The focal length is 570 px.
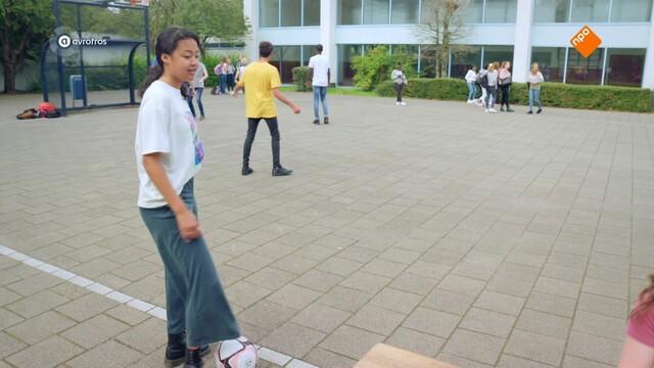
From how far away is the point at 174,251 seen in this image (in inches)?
113

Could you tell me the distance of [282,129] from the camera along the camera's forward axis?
43.2ft

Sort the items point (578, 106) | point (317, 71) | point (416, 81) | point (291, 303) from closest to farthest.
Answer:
point (291, 303), point (317, 71), point (578, 106), point (416, 81)

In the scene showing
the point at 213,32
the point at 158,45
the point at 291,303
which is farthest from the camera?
the point at 213,32

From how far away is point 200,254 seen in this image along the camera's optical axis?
9.38ft

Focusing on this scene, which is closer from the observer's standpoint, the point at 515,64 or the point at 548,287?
the point at 548,287

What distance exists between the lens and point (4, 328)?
12.1 ft

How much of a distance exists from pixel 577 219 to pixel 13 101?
21.4 metres

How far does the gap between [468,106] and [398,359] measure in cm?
1861

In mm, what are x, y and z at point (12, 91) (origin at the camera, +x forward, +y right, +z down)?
(26422, -14488, -4264)

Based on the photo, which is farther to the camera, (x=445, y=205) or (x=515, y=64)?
(x=515, y=64)

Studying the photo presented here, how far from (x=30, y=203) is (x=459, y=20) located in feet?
76.1

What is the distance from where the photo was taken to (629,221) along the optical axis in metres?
6.17

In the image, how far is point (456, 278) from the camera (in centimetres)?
454

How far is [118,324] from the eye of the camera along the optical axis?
3.75 m

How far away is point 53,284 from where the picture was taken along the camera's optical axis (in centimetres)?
438

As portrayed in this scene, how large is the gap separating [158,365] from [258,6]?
32484 millimetres

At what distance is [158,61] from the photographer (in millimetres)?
2863

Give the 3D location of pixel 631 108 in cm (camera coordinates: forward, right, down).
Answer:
(1911, 1014, -250)

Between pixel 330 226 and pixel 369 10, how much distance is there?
25805 millimetres

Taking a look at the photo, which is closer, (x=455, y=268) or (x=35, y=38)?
(x=455, y=268)

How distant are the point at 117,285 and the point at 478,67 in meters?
24.8

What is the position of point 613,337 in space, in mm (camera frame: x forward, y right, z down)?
(3607, 1804, 968)
